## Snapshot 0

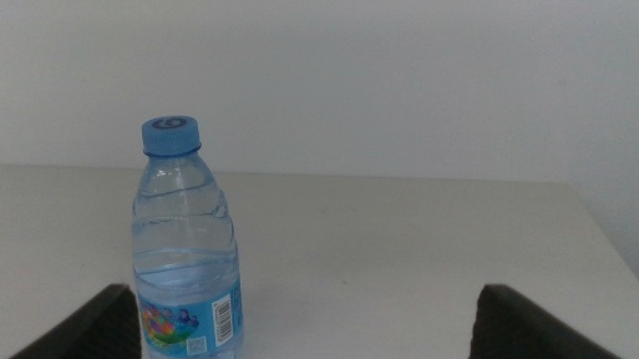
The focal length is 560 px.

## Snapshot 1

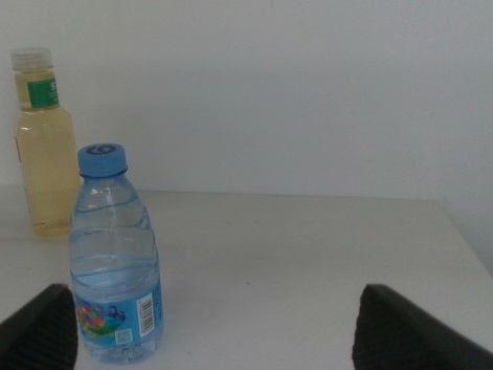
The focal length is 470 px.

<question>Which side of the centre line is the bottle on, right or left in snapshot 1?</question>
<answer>left</answer>
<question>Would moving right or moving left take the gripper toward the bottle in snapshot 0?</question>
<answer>left</answer>
